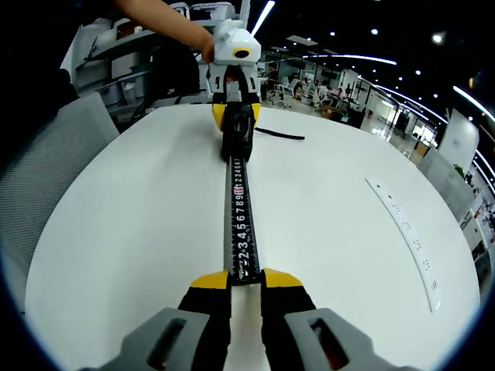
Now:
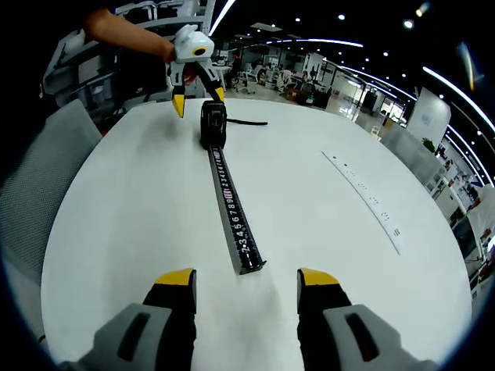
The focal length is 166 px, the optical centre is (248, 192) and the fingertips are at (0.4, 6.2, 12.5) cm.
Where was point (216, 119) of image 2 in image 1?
[239, 123]
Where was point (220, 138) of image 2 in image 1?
[245, 149]
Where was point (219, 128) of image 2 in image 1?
[243, 135]
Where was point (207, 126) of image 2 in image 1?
[230, 131]
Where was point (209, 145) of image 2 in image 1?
[230, 156]
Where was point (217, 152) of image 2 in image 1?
[239, 163]
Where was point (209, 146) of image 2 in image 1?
[230, 157]
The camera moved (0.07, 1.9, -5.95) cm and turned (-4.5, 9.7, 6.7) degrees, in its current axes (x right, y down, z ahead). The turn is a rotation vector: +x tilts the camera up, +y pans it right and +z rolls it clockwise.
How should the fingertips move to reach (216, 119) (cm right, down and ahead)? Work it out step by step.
Match in image 1: (239, 123)
Lens distortion: too large to triangulate
Depth ≈ 26.8 cm
Right of the camera ≈ -5.7 cm
Down from the camera ≈ -12.8 cm
From the fingertips = (right, down, depth) - fingertips = (-5.7, -12.8, 26.8) - (0.4, 6.2, 12.5) = (-6.1, -19.0, 14.3) cm
Would the fingertips close on that exact spot? no
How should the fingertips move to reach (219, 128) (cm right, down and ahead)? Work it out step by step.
Match in image 1: (243, 135)
Lens distortion: too large to triangulate
Depth ≈ 27.5 cm
Right of the camera ≈ -5.2 cm
Down from the camera ≈ -11.4 cm
From the fingertips = (right, down, depth) - fingertips = (-5.2, -11.4, 27.5) - (0.4, 6.2, 12.5) = (-5.6, -17.6, 15.0) cm
Would the fingertips close on that exact spot? no
